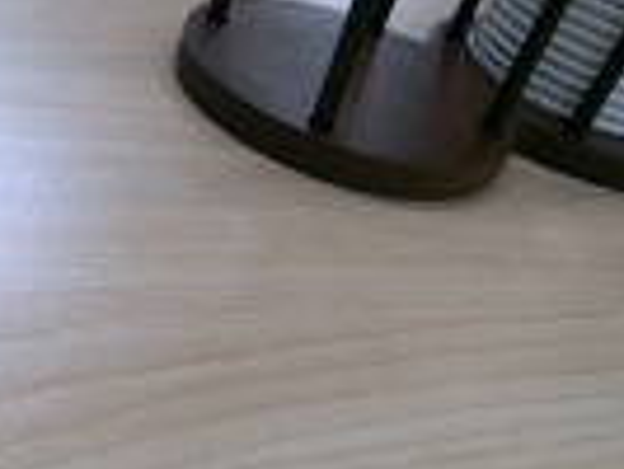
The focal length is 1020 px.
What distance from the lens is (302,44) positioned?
0.332 metres

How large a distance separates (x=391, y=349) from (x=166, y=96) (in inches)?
4.36

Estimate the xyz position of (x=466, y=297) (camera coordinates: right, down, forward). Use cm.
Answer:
(3.7, 1.6, 26.1)

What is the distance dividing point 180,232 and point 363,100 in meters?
0.092

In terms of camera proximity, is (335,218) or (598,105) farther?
(598,105)

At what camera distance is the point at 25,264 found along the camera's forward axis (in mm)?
208

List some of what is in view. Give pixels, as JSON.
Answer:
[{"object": "dark two-ring wire holder", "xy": [377, 44]}]

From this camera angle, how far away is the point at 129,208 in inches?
9.44

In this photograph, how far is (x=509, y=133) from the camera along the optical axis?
32.9 cm

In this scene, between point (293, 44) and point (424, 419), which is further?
point (293, 44)

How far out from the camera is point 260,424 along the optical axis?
0.195 meters

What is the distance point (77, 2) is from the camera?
1.089 feet

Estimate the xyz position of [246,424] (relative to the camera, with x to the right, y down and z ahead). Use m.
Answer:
(-0.013, 0.036, 0.194)

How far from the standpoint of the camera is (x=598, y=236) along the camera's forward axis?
31.6 cm

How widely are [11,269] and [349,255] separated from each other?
88mm

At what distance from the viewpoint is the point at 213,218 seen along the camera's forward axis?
25.1 cm

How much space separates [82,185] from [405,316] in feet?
0.271
